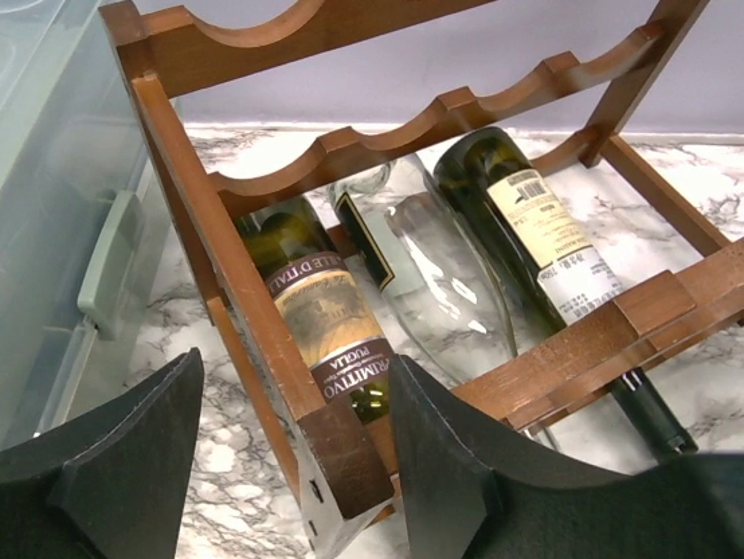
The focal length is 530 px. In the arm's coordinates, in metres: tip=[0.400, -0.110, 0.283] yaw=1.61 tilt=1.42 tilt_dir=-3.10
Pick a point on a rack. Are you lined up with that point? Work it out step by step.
Rack: pixel (339, 464)
Where the gripper would land if lowered vertically: (295, 390)
Error right in the picture ≈ 0.012 m
Error up in the picture ≈ -0.027 m
Picture right, in the arm's axes = (cos(yaw), sin(yaw)) = (cos(1.61), sin(1.61)) = (-0.039, 0.999)
Picture up, in the arm's axes = (-sin(yaw), cos(yaw)) = (-0.999, -0.039)
Move = error right × picture right + error up × picture up = 0.012 × (-0.039, 0.999) + (-0.027) × (-0.999, -0.039) = (0.027, 0.013) m
New position = tip + move = (0.400, -0.110) + (0.027, 0.013) = (0.427, -0.097) m
Distance to move = √(0.027² + 0.013²) = 0.030 m
Lined up (within 0.02 m)? 0.030 ≥ 0.02, so no
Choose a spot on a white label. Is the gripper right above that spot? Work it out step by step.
White label: pixel (578, 282)
Where the gripper would land if lowered vertically: (295, 390)
Error right in the picture ≈ 0.203 m
Error up in the picture ≈ 0.150 m
Picture right, in the arm's axes = (cos(yaw), sin(yaw)) = (cos(1.61), sin(1.61)) = (-0.039, 0.999)
Picture up, in the arm's axes = (-sin(yaw), cos(yaw)) = (-0.999, -0.039)
Move = error right × picture right + error up × picture up = 0.203 × (-0.039, 0.999) + 0.150 × (-0.999, -0.039) = (-0.158, 0.197) m
New position = tip + move = (0.400, -0.110) + (-0.158, 0.197) = (0.242, 0.087) m
Distance to move = √((-0.158)² + 0.197²) = 0.253 m
Lined up (within 0.02 m)? 0.253 ≥ 0.02, so no
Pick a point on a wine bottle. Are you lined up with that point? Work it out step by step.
Wine bottle: pixel (539, 251)
Where the gripper would land if lowered vertically: (295, 390)
Error right in the picture ≈ 0.179 m
Error up in the picture ≈ 0.177 m
Picture right, in the arm's axes = (cos(yaw), sin(yaw)) = (cos(1.61), sin(1.61)) = (-0.039, 0.999)
Picture up, in the arm's axes = (-sin(yaw), cos(yaw)) = (-0.999, -0.039)
Move = error right × picture right + error up × picture up = 0.179 × (-0.039, 0.999) + 0.177 × (-0.999, -0.039) = (-0.184, 0.172) m
New position = tip + move = (0.400, -0.110) + (-0.184, 0.172) = (0.216, 0.062) m
Distance to move = √((-0.184)² + 0.172²) = 0.252 m
Lined up (within 0.02 m)? 0.252 ≥ 0.02, so no
